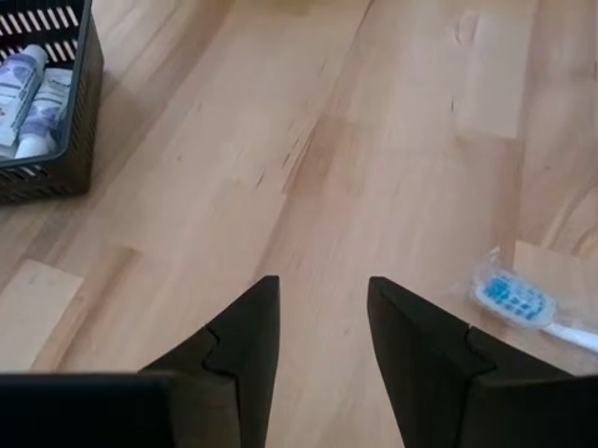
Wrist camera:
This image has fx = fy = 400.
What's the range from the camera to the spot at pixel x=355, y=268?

Looks like 232 millimeters.

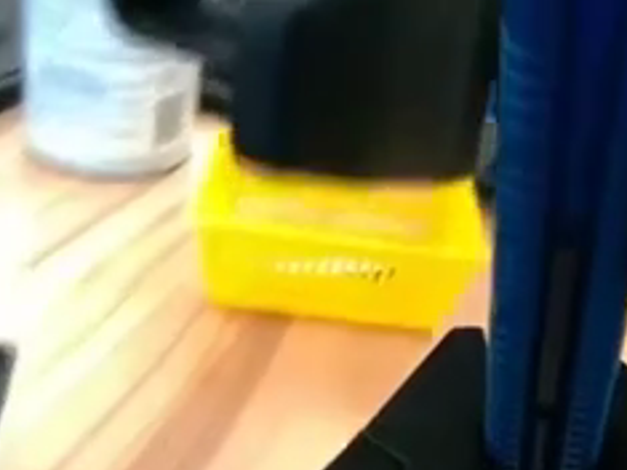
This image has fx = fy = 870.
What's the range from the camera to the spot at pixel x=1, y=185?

Looks like 545 millimeters.

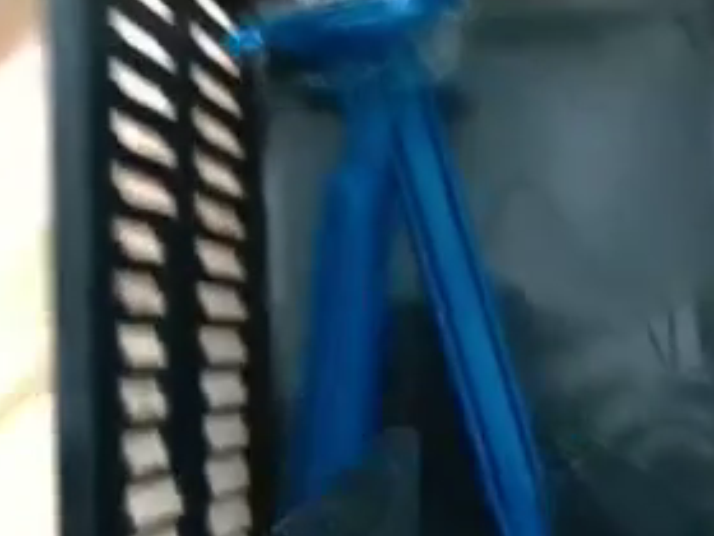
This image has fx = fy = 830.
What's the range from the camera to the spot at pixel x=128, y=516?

Looks like 100 millimeters.

